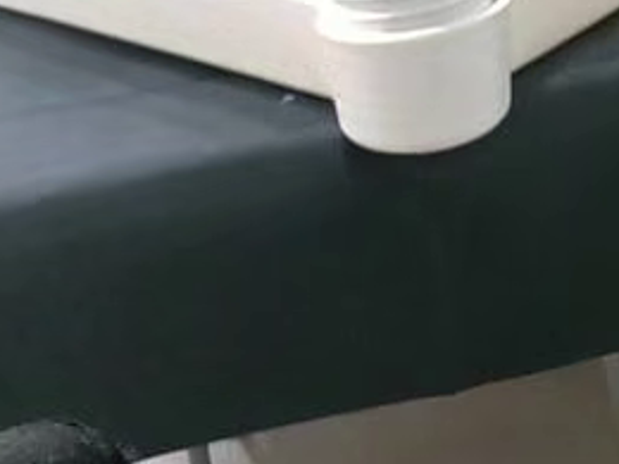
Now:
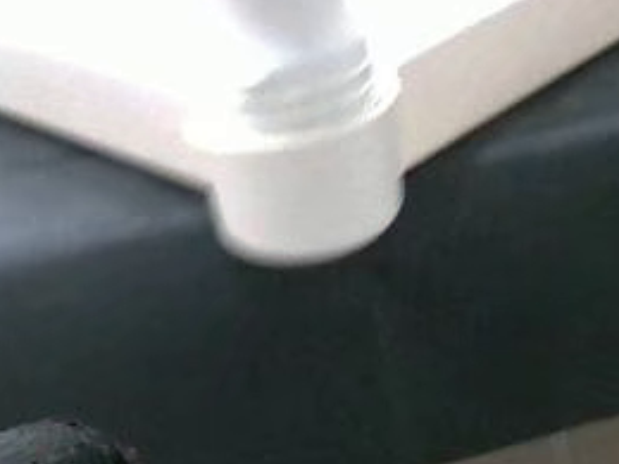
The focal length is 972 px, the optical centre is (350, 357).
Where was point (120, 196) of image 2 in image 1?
[191, 126]
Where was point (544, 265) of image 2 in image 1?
[599, 195]
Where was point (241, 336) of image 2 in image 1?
[304, 260]
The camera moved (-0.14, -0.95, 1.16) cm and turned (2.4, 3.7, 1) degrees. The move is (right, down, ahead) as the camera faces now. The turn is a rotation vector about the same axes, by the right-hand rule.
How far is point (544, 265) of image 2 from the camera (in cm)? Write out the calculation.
Same point in image 1: (599, 195)
Lens distortion: small
Without the rotation = (599, 195) rotated by (-2.4, -3.7, -1) degrees = (529, 235)
Shift in y = 235 - 265 = -30 px
Pixels from centre = 235 - 357 = -122 px
Depth = (focal length × move down - pixels from centre × move ahead) / shift = (972 × (-0.95) - (-122) × 1.16) / (-30) = (-923.4 - (-141.52)) / (-30) = -781.88 / (-30) = 26.1 cm
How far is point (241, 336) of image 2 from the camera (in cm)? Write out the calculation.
Same point in image 1: (304, 260)
Lens distortion: small
Without the rotation = (304, 260) rotated by (-2.4, -3.7, -1) degrees = (240, 302)
Shift in y = 302 - 336 = -34 px
Pixels from centre = 302 - 357 = -55 px
Depth = (focal length × move down - pixels from centre × move ahead) / shift = (972 × (-0.95) - (-55) × 1.16) / (-34) = (-923.4 - (-63.8)) / (-34) = -859.6 / (-34) = 25.3 cm
